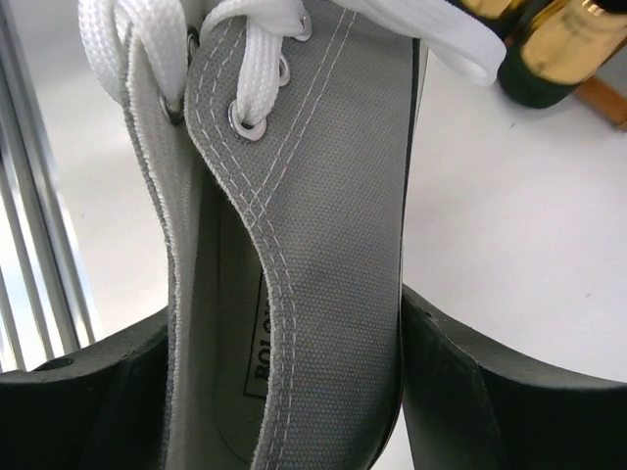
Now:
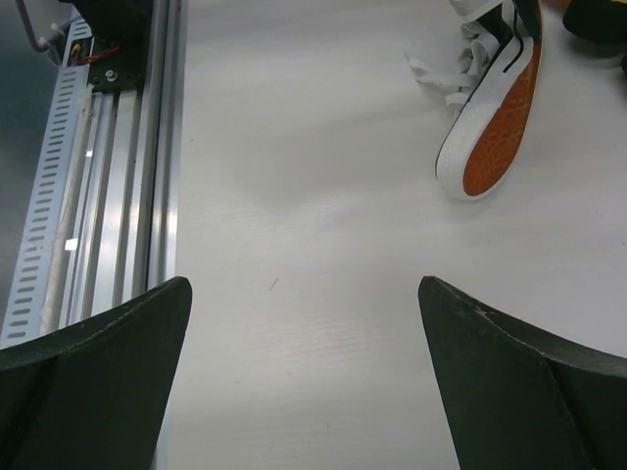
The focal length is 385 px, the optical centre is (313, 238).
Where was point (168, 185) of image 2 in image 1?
[73, 269]
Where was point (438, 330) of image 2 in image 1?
on the gripper
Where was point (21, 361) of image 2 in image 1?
on the gripper
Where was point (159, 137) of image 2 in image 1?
[42, 213]
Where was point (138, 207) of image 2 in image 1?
[49, 300]
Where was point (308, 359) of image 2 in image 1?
hidden
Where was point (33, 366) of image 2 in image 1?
on the gripper
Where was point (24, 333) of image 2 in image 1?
out of view
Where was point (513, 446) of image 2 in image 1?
on the gripper
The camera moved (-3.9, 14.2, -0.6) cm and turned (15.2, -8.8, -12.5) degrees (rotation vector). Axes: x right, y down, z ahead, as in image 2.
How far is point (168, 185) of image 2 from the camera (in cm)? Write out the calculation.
Match in image 1: (73, 269)
Lens distortion: small
With the camera's turn undone = (73, 269) rotated by (-15.2, 8.8, 12.5) degrees = (129, 323)
Shift in y = 323 - 185 = 138 px
Pixels from centre = 323 - 238 = 85 px
Depth = (focal length · move down - pixels from centre · move ahead) / shift = (385 · 14.2 - 85 · (-0.6)) / 138 = (5467 - (-51)) / 138 = 5518 / 138 = 40.0 cm
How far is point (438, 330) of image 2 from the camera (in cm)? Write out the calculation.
Match in image 1: it moves with the camera, so can't triangulate
Depth by eye ≈ 13.0 cm
